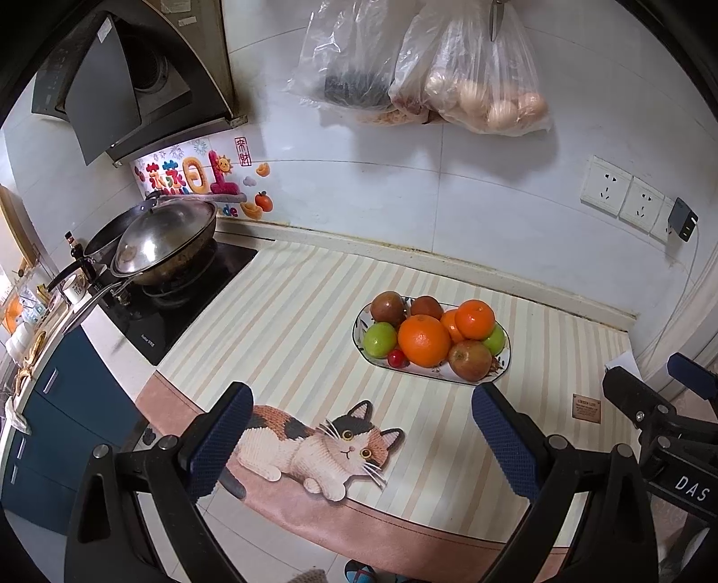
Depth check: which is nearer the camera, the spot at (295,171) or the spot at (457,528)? the spot at (457,528)
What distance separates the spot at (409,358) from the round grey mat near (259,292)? no round grey mat visible
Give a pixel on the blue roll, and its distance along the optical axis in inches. not in view
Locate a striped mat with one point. (287,323)
